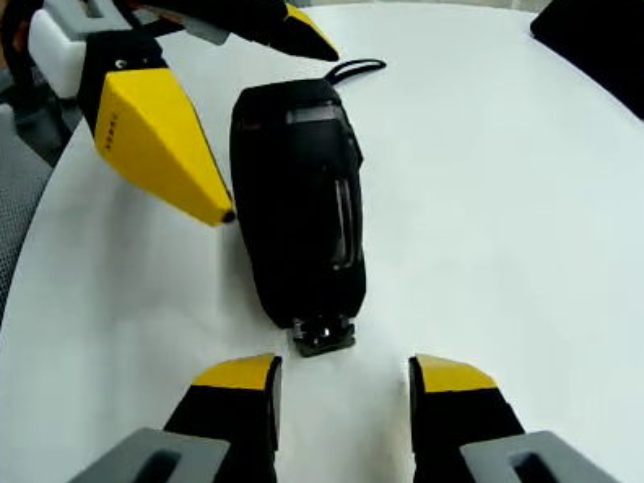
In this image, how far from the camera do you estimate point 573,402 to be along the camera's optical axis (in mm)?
119

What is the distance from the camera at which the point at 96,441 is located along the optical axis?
0.390 feet

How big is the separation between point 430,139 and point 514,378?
0.541 ft

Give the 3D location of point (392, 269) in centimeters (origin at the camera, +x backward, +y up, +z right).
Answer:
(-16.9, -1.4, 3.5)

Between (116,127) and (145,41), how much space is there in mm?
31

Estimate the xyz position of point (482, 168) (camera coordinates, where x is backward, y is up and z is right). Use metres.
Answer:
(-0.206, 0.046, 0.105)

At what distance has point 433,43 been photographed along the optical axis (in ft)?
1.057

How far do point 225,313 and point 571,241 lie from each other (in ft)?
0.651

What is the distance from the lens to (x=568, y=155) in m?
0.211

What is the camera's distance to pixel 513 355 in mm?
138

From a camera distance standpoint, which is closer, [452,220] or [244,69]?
[452,220]

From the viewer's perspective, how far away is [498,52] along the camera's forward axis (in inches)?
12.29

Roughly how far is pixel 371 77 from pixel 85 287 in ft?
0.907

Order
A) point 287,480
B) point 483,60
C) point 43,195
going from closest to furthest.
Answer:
point 287,480, point 43,195, point 483,60

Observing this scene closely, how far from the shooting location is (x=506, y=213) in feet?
0.605

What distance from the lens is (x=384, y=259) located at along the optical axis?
173mm

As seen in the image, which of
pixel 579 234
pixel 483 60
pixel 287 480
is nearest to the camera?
pixel 287 480

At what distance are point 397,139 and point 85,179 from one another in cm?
24.1

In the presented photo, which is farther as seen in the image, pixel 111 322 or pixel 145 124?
pixel 111 322

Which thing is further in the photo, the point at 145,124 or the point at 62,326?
the point at 62,326

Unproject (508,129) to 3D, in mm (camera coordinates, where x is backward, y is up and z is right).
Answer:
(-230, 84, 145)

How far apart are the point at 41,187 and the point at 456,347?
0.332m

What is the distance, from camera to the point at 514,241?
0.568 feet
